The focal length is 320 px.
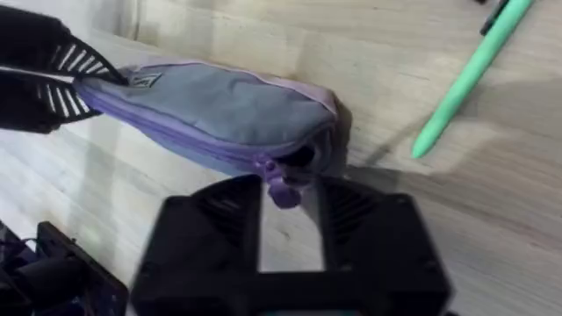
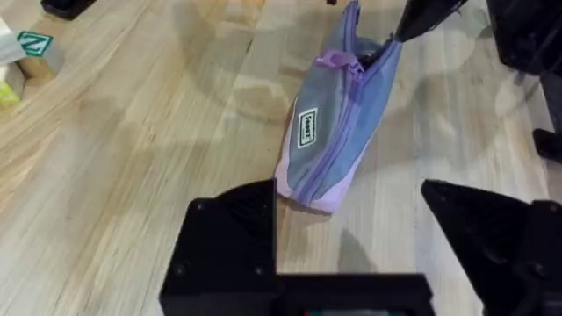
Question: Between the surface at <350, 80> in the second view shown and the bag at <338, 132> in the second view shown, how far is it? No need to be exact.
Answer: 5 cm

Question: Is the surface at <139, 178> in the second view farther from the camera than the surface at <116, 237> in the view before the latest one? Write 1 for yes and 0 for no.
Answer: 0

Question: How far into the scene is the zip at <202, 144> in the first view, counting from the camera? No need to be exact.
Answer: 18 cm

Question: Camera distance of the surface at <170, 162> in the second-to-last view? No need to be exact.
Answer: 34 cm

